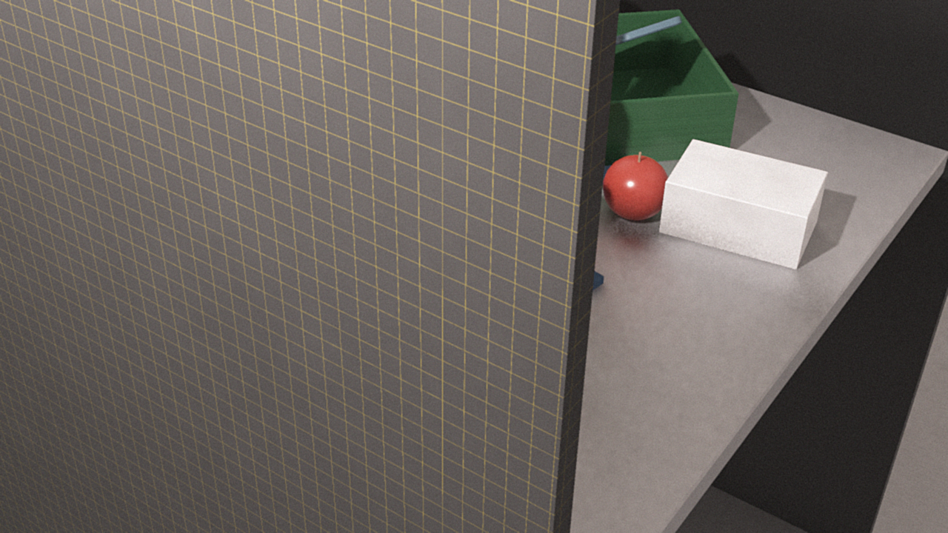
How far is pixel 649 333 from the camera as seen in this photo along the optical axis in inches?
42.17

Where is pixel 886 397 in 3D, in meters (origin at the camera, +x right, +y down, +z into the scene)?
(0.603, 0.191, 1.788)

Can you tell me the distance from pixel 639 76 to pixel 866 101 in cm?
34.0

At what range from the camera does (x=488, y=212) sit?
22.35 inches

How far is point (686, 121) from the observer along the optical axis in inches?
50.04

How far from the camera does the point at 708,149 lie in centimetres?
120.3

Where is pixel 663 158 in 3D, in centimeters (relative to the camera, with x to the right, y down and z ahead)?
(20.0, -11.5, 129.4)

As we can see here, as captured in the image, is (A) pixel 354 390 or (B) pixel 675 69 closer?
(A) pixel 354 390

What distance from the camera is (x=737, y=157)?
119.2 cm

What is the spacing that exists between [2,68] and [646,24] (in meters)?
0.84

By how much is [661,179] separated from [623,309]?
0.503 feet

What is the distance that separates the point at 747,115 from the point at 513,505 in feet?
2.69

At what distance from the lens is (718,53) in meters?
1.67

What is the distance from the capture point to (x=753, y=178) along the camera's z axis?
1.16 metres

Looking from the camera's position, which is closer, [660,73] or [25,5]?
[25,5]

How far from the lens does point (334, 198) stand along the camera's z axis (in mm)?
629
